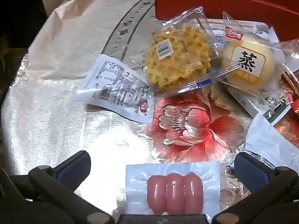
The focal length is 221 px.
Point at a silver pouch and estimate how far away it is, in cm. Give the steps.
Pixel: (116, 89)
Opposite edges: (86, 75), (154, 101)
Size in the image = √((154 - 86)² + (101 - 75)²) = 73 px
Actual size ≈ 8.5 cm
Distance from the camera = focal length · actual size / size in the image = 221 · 8.5 / 73 = 25.7 cm
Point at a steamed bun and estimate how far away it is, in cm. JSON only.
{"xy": [247, 61], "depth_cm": 21.2}
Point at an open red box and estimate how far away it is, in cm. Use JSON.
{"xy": [234, 0], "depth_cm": 29.5}
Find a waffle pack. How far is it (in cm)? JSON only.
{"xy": [178, 58], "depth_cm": 23.1}
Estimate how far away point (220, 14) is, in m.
0.321
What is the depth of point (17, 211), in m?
0.052
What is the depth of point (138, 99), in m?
0.248
